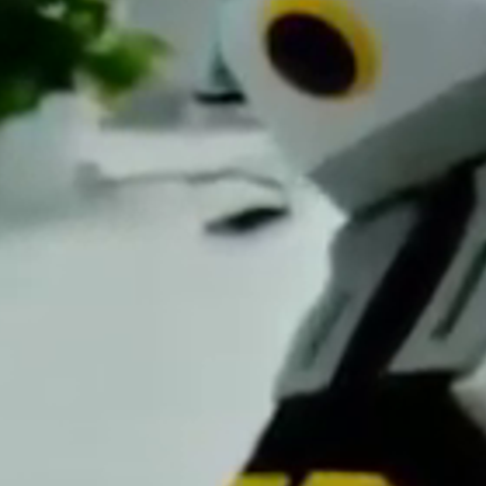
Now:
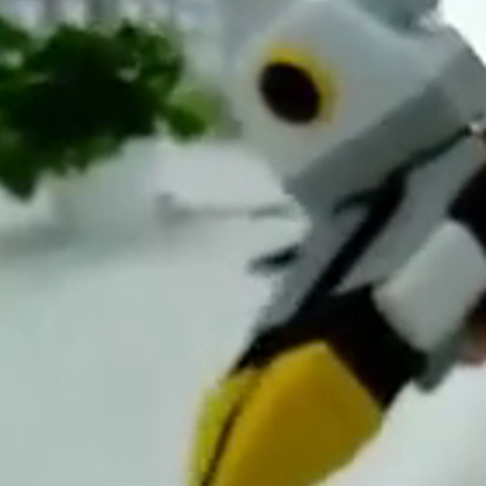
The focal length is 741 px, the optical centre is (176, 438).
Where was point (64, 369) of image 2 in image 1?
out of view
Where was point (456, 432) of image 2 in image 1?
out of view
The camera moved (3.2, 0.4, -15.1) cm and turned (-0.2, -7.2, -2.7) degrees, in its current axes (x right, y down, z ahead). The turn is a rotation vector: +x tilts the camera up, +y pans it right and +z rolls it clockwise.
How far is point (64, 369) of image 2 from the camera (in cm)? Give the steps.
In image 1: out of view, so can't triangulate
Depth by eye ≈ 52.9 cm
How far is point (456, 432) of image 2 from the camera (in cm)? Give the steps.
In image 1: out of view, so can't triangulate
Depth by eye ≈ 41.5 cm
